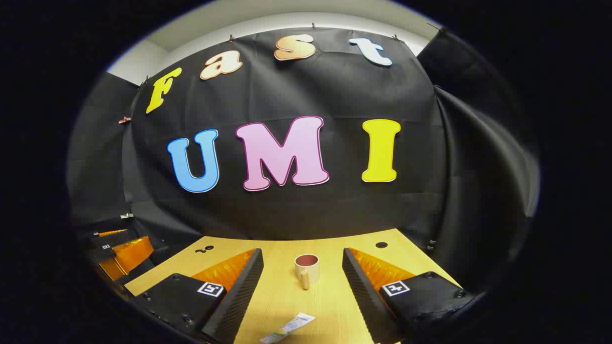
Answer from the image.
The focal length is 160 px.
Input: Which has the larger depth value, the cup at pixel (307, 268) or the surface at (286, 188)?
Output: The surface at (286, 188)
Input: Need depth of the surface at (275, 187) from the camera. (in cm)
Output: Roughly 68.0 cm
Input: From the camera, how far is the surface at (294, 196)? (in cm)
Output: Roughly 69.0 cm
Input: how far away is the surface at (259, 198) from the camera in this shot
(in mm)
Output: Roughly 695 mm
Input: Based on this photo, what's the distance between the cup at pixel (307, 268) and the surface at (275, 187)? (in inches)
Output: Roughly 15.6 in
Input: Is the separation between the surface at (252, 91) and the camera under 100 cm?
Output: Yes
